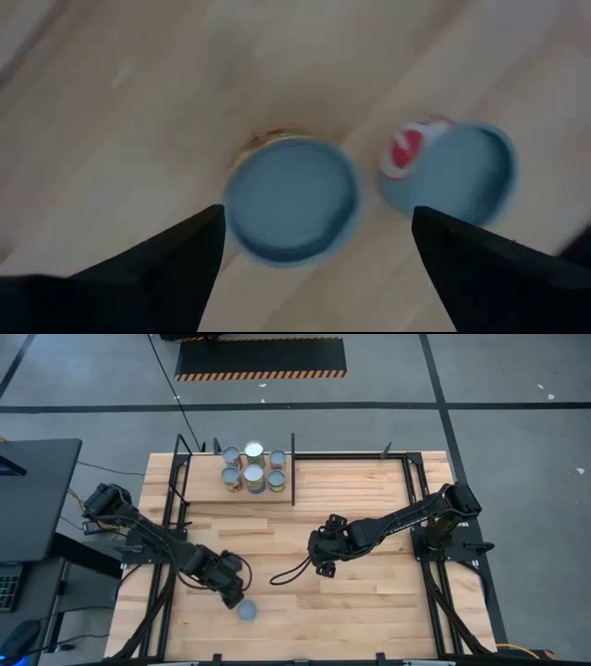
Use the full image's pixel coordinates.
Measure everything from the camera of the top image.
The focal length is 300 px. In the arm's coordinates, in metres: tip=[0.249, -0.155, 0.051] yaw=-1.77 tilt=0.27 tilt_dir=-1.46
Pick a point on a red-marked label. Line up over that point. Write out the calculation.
Red-marked label: pixel (406, 149)
Going straight down, the gripper lands at: (297, 186)
Offset right in the image ≈ 0.060 m
Offset up in the image ≈ 0.015 m
Image right, in the arm's axes = (cos(yaw), sin(yaw)) = (cos(-1.77), sin(-1.77)) = (-0.198, -0.980)
Image up, in the arm's axes = (-sin(yaw), cos(yaw)) = (0.980, -0.198)
Move = offset right · image right + offset up · image up = 0.060 · (-0.198, -0.980) + 0.015 · (0.980, -0.198) = (0.003, -0.062) m
Target = tip + move = (0.249, -0.155) + (0.003, -0.062) = (0.252, -0.217) m
Distance to move = √(0.003² + (-0.062)²) = 0.062 m
Lined up before moving (within 0.02 m)? 0.062 ≥ 0.02, so no
